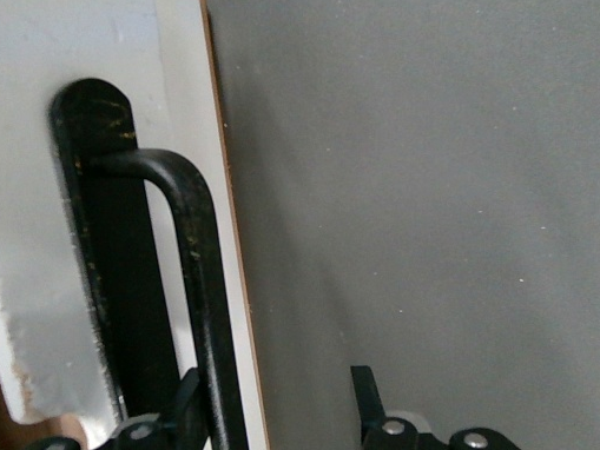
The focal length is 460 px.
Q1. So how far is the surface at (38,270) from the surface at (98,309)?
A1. 0.022 m

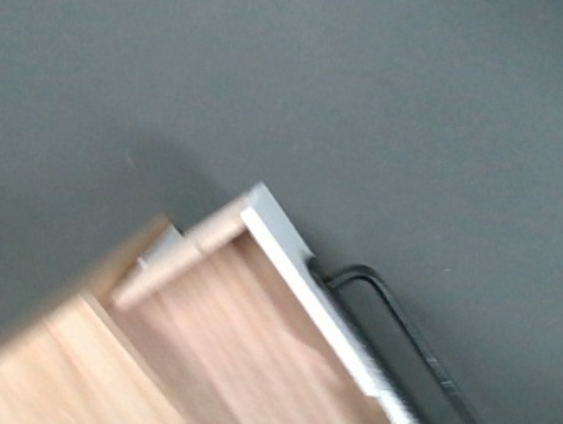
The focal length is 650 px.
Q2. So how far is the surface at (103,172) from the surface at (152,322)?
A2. 0.171 m

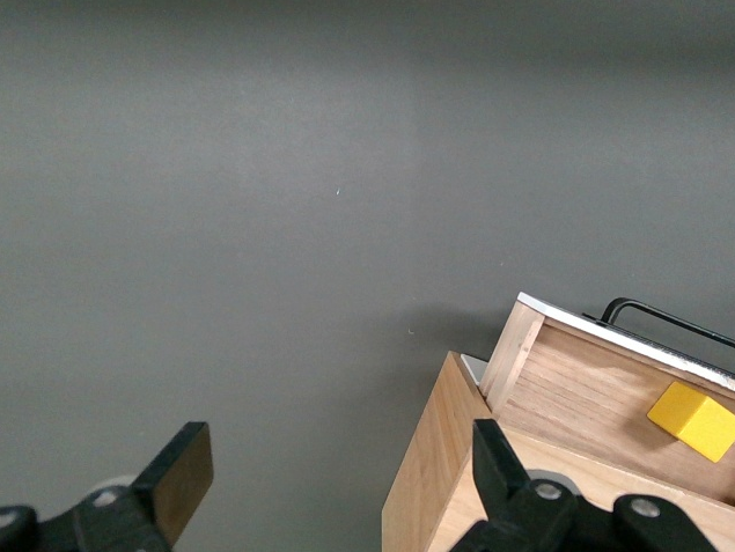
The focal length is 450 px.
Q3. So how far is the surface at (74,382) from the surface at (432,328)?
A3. 0.495 m

